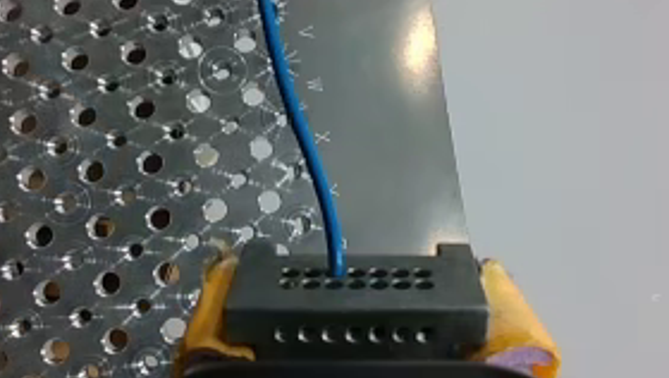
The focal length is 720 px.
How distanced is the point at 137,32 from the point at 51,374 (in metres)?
0.123

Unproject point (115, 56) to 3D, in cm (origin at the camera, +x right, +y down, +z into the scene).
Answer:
(-7.8, -4.7, 25.8)

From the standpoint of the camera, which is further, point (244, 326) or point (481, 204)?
point (481, 204)

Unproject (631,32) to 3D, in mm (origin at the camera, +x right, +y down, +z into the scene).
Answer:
(120, -63, 290)

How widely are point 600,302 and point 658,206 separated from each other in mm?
45

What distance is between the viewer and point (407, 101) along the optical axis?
0.888ft

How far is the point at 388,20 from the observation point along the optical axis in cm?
27.2

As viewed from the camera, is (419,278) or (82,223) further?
(82,223)

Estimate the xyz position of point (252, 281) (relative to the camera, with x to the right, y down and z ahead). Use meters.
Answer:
(-0.013, 0.015, 0.114)

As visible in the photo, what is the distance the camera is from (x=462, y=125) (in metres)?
0.279

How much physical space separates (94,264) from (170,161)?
0.044m

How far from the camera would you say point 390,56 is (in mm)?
271

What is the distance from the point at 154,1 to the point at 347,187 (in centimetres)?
9.7

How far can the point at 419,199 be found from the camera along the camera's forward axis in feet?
0.881

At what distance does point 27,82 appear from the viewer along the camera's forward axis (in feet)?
0.833

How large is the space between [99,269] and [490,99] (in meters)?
0.159

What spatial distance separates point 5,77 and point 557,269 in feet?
0.706

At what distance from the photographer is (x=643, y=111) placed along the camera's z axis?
0.948 feet

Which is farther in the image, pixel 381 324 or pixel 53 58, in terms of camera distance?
pixel 53 58

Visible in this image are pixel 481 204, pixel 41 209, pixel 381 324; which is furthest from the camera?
pixel 481 204

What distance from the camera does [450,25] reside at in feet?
0.920

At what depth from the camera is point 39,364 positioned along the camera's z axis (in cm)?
24.8

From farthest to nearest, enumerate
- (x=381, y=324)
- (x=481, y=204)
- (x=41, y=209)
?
1. (x=481, y=204)
2. (x=41, y=209)
3. (x=381, y=324)
